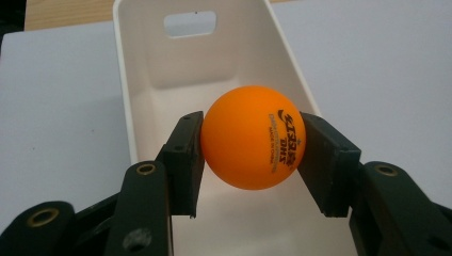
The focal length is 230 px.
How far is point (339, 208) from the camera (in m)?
0.080
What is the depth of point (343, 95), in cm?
24.9
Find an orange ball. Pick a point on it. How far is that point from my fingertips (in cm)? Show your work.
Where the fingertips would meet: at (246, 132), depth ≈ 11.2 cm
Orange ball: at (253, 132), depth ≈ 8.3 cm
Forward = object depth − fingertip depth = 8.3 − 11.2 = -2.9 cm
Right of the fingertips ≈ 0.0 cm
Down from the fingertips ≈ 0.0 cm
Total distance = √(forward² + right² + down²) = √((-2.9)² + 0.0² + 0.0²) = 2.9 cm
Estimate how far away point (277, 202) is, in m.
0.189
